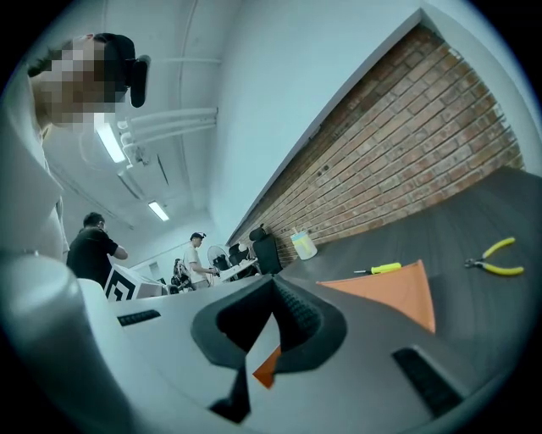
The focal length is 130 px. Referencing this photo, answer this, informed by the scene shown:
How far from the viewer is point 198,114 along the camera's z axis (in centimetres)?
129.0

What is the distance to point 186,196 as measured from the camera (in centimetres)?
337.1

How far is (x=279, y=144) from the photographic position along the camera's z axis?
868 millimetres

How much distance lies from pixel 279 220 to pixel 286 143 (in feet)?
2.764

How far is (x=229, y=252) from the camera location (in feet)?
7.766

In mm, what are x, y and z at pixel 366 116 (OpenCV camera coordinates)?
(496, -515, 478)

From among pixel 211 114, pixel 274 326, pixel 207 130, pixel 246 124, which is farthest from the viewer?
pixel 207 130

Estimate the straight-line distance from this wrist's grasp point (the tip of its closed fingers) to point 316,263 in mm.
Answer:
596

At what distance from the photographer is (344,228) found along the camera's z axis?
841 millimetres

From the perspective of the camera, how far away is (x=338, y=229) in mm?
885

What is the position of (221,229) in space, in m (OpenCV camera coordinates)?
(-1.498, 0.442, 3.632)

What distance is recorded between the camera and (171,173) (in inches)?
91.69

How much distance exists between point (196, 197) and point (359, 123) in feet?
13.592

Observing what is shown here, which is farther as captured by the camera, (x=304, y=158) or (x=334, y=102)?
(x=304, y=158)

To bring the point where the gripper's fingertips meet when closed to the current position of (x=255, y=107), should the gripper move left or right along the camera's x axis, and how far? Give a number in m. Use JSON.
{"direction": "left", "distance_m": 0.131}

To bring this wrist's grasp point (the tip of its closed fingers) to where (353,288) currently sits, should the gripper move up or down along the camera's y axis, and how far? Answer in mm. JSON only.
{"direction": "down", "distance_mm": 97}

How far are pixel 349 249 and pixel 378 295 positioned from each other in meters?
0.423

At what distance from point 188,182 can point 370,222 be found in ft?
12.052

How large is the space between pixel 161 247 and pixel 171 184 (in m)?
2.344

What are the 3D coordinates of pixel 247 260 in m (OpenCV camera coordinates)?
(-0.403, 0.773, 2.041)

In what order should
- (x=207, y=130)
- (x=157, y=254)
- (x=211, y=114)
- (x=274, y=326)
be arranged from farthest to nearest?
(x=157, y=254) → (x=207, y=130) → (x=211, y=114) → (x=274, y=326)

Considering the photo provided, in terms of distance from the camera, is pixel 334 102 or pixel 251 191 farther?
pixel 251 191

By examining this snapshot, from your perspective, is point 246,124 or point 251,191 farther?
point 251,191

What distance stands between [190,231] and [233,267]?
3030 millimetres

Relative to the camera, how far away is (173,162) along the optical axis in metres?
2.114

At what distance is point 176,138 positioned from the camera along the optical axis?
5.645 feet

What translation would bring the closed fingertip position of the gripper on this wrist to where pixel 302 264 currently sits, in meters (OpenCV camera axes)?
(0.189, 0.240, 0.606)
